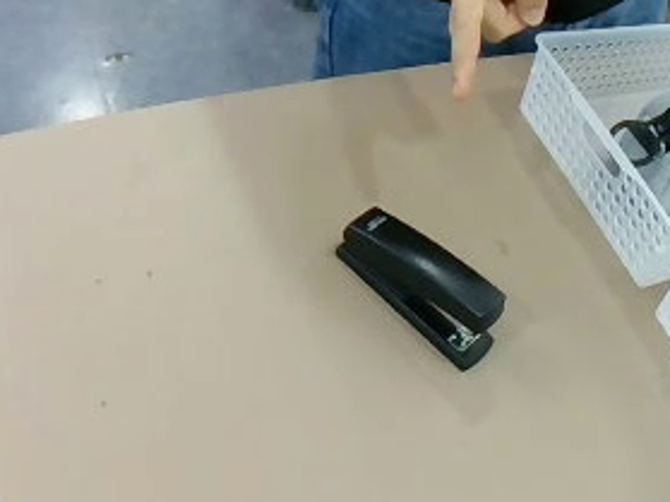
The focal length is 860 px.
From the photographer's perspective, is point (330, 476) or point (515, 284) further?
point (515, 284)

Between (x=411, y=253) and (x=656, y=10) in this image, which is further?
(x=656, y=10)

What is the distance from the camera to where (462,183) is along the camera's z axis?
25.46 inches

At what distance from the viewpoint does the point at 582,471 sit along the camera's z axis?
1.709 ft

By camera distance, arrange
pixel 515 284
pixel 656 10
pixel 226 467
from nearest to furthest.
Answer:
pixel 226 467, pixel 515 284, pixel 656 10

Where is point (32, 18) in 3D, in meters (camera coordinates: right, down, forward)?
(-0.748, -0.580, 2.005)

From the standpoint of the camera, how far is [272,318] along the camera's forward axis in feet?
1.794

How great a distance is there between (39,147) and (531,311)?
36.7cm

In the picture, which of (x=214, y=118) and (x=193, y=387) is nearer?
(x=193, y=387)

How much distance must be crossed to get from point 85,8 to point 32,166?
1.615m

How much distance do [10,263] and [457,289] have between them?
0.286 m

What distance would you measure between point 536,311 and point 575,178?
134 millimetres

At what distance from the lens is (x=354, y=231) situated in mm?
557

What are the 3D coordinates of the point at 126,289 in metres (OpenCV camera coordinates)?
(-0.133, 0.022, 0.540)

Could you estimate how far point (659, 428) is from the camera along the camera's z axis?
1.808 ft

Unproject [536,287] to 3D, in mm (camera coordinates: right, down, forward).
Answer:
(143, 24, 602)

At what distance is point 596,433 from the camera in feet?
1.768

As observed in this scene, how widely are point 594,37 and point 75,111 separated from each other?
1413 millimetres

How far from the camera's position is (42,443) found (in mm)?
469

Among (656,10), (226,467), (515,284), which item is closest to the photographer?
(226,467)

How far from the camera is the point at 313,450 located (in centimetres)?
49.9

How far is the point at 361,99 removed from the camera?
682 mm

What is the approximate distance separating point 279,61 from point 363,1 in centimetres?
125.9
